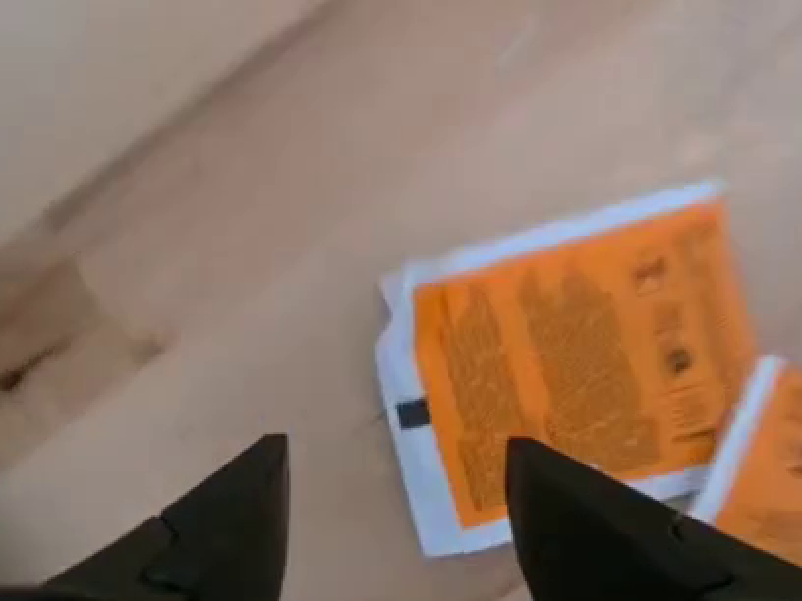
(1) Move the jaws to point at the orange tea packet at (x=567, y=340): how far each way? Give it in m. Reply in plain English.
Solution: It needs 0.040 meters to the right and 0.011 meters up.
